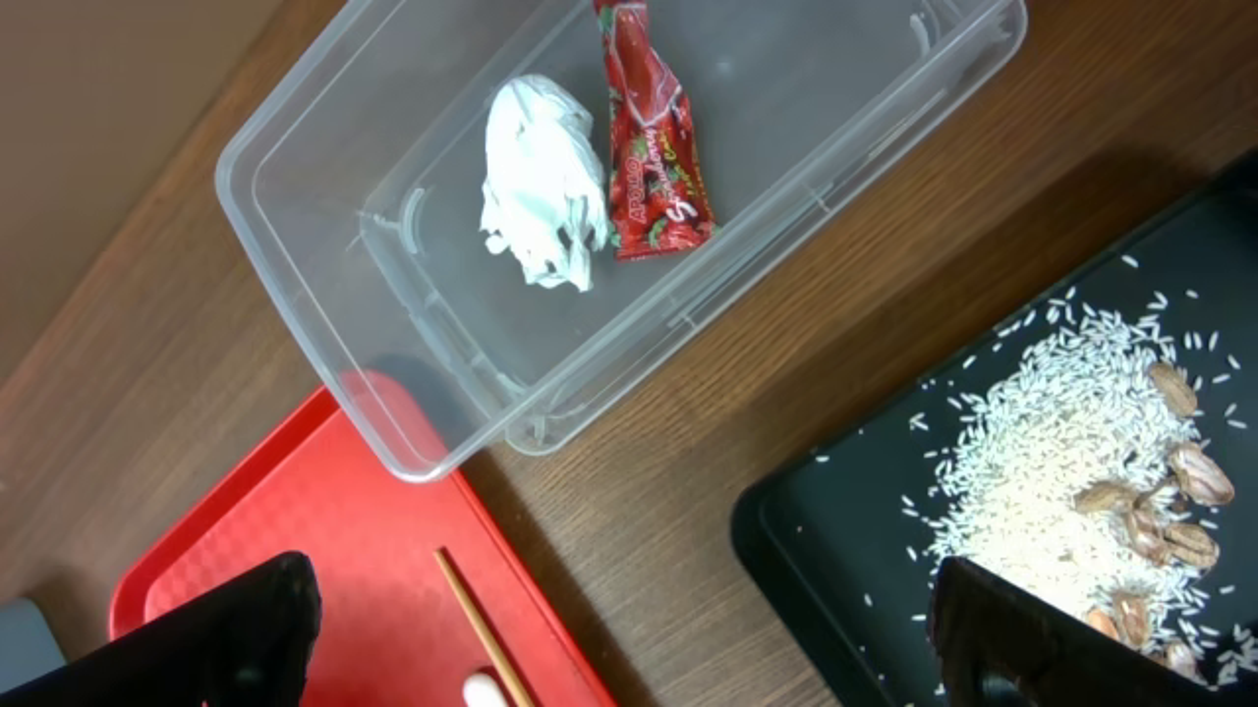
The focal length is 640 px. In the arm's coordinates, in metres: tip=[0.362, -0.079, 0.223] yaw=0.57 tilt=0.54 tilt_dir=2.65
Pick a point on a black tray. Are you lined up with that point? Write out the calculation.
Black tray: pixel (822, 529)
Spot straight below the gripper: (756, 436)
Error right in the picture ~ 0.032 m
Error up in the picture ~ -0.043 m
Picture right, in the arm's axes = (cos(yaw), sin(yaw)) = (cos(0.57), sin(0.57)) = (0.842, 0.540)
Picture up, in the arm's axes = (-sin(yaw), cos(yaw)) = (-0.540, 0.842)
Move = error right * picture right + error up * picture up = 0.032 * (0.842, 0.540) + (-0.043) * (-0.540, 0.842) = (0.050, -0.019) m
New position = tip + move = (0.362, -0.079) + (0.050, -0.019) = (0.412, -0.098) m
Distance to move = sqrt(0.050**2 + (-0.019)**2) = 0.053 m
Lined up (within 0.02 m)? 0.053 >= 0.02, so no
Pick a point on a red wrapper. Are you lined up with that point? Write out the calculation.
Red wrapper: pixel (661, 213)
Spot straight below the gripper: (756, 436)
Error right in the picture ~ -0.043 m
Error up in the picture ~ 0.109 m
Picture right, in the arm's axes = (cos(yaw), sin(yaw)) = (cos(0.57), sin(0.57)) = (0.842, 0.540)
Picture up, in the arm's axes = (-sin(yaw), cos(yaw)) = (-0.540, 0.842)
Move = error right * picture right + error up * picture up = -0.043 * (0.842, 0.540) + 0.109 * (-0.540, 0.842) = (-0.095, 0.069) m
New position = tip + move = (0.362, -0.079) + (-0.095, 0.069) = (0.267, -0.010) m
Distance to move = sqrt((-0.095)**2 + 0.069**2) = 0.117 m
Lined up (within 0.02 m)? 0.117 >= 0.02, so no
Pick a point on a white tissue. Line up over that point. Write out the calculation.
White tissue: pixel (543, 179)
Spot straight below the gripper: (756, 436)
Error right in the picture ~ -0.101 m
Error up in the picture ~ 0.128 m
Picture right, in the arm's axes = (cos(yaw), sin(yaw)) = (cos(0.57), sin(0.57)) = (0.842, 0.540)
Picture up, in the arm's axes = (-sin(yaw), cos(yaw)) = (-0.540, 0.842)
Move = error right * picture right + error up * picture up = -0.101 * (0.842, 0.540) + 0.128 * (-0.540, 0.842) = (-0.154, 0.053) m
New position = tip + move = (0.362, -0.079) + (-0.154, 0.053) = (0.208, -0.026) m
Distance to move = sqrt((-0.154)**2 + 0.053**2) = 0.163 m
Lined up already (within 0.02 m)? 0.163 >= 0.02, so no
